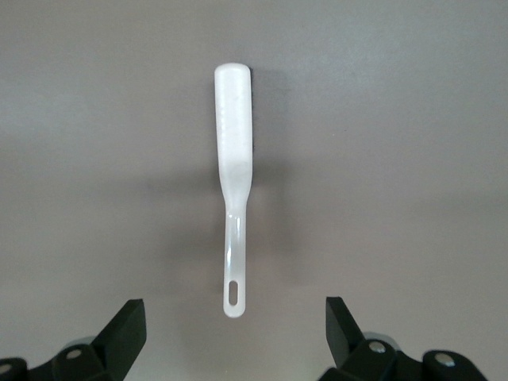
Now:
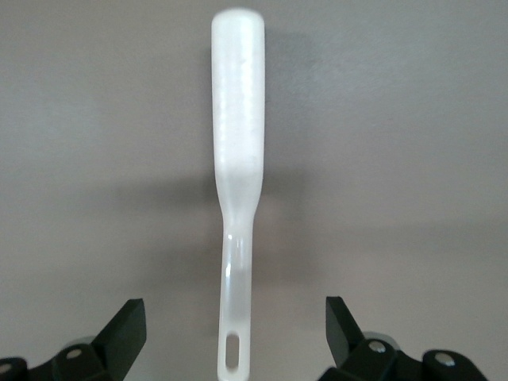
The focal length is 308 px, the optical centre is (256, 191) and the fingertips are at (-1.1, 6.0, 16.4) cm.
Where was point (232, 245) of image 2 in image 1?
[232, 221]
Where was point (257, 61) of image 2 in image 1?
[246, 98]
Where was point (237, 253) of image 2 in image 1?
[235, 227]
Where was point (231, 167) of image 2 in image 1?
[230, 168]
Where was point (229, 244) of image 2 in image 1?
[230, 221]
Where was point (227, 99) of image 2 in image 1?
[226, 123]
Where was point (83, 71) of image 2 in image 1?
[122, 99]
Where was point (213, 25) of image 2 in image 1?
[215, 74]
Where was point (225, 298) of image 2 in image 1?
[228, 258]
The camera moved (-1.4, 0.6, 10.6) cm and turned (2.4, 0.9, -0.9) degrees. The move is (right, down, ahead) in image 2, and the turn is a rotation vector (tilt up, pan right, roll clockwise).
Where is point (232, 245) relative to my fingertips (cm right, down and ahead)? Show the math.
Match in image 1: (232, 221)
Lens distortion: small, but the point shifts too little to triangulate reliably
Depth ≈ 24.9 cm
Right of the camera = (x - centre x) · depth / focal length = (232 - 256) · 24.9 / 308 = -1.9 cm
Down from the camera = (y - centre y) · depth / focal length = (245 - 191) · 24.9 / 308 = 4.4 cm
Offset = (right, down, depth) - fingertips = (-1.9, 4.4, 24.9) - (-1.1, 6.0, 16.4) = (-0.8, -1.6, 8.5) cm
Between the fingers? no
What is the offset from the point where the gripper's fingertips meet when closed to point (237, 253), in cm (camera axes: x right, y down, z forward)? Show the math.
Match in image 1: (235, 227)
Lens distortion: small, but the point shifts too little to triangulate reliably
Depth ≈ 24.9 cm
Right of the camera = (x - centre x) · depth / focal length = (237 - 256) · 24.9 / 308 = -1.5 cm
Down from the camera = (y - centre y) · depth / focal length = (253 - 191) · 24.9 / 308 = 5.0 cm
Offset = (right, down, depth) - fingertips = (-1.5, 5.0, 24.9) - (-1.1, 6.0, 16.4) = (-0.4, -1.0, 8.5) cm
Between the fingers? no
